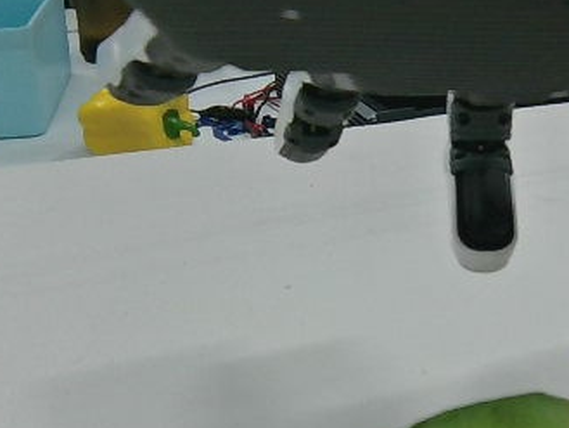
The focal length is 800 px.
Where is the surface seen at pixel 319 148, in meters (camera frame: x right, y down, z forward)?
(0.010, -0.018, 0.219)

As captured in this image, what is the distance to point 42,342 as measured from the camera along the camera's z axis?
0.355 m

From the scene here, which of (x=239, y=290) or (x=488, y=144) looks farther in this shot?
(x=239, y=290)

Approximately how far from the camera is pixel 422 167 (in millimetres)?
500

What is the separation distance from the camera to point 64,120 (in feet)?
2.815

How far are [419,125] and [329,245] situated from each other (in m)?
0.180

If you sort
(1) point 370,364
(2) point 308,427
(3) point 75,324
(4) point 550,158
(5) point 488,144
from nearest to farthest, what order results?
(5) point 488,144 < (2) point 308,427 < (1) point 370,364 < (3) point 75,324 < (4) point 550,158

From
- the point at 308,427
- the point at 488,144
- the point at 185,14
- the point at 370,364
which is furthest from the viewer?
the point at 370,364

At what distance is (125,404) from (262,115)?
526mm

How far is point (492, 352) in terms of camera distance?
324 millimetres

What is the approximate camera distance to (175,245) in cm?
42.4

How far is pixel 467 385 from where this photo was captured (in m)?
0.306

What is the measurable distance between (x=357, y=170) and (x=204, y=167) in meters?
0.095

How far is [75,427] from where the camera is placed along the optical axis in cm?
30.3

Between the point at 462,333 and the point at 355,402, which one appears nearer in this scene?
the point at 355,402

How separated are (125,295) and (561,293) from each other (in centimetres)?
20.4

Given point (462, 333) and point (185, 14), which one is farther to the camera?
point (462, 333)

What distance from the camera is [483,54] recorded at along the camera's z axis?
3.69 inches

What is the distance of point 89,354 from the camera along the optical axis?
344 mm

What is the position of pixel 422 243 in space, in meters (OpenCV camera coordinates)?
(0.072, 0.015, 0.412)

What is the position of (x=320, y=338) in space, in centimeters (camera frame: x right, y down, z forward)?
(1.5, 5.3, 34.1)

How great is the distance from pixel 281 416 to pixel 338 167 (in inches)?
9.25

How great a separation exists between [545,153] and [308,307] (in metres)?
0.229
